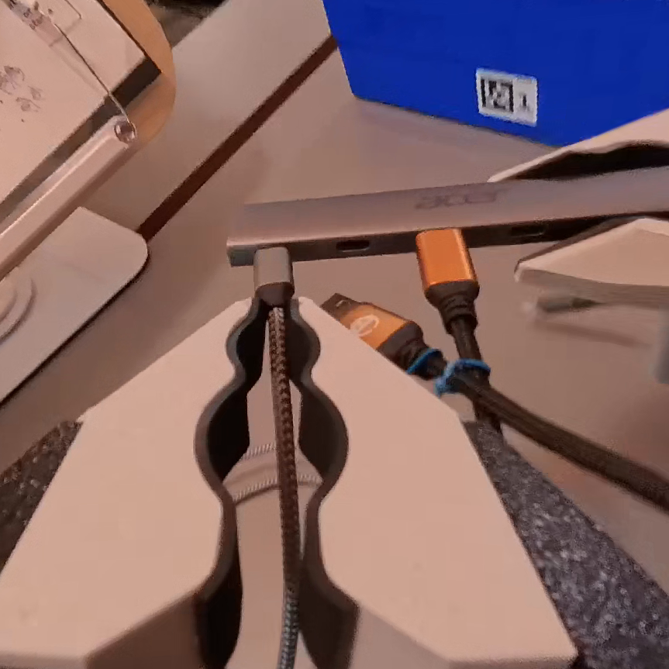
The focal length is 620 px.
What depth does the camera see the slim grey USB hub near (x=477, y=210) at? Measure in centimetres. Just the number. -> 16.1
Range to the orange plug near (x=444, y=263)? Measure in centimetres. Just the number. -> 15.0
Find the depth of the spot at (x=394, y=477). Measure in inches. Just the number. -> 3.4
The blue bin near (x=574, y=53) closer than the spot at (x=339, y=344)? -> No.
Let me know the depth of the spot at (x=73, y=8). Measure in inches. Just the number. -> 13.1
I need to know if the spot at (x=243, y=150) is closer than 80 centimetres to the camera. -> Yes.
